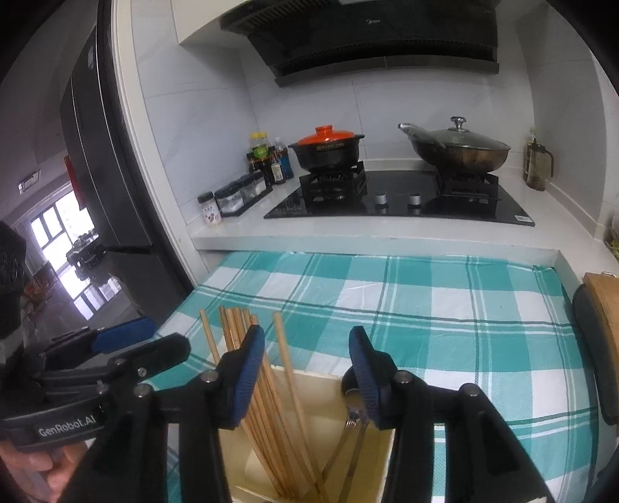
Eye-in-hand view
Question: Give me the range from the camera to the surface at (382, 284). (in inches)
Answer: The depth is 17.0 in.

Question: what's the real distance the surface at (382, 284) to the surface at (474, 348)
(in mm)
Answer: Around 212 mm, point to point.

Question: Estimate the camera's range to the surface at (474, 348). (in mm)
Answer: Somewhere near 269 mm.

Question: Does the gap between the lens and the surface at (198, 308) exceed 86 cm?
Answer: no

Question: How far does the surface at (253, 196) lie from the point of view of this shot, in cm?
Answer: Approximately 84.7 cm.

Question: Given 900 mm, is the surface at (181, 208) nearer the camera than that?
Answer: yes

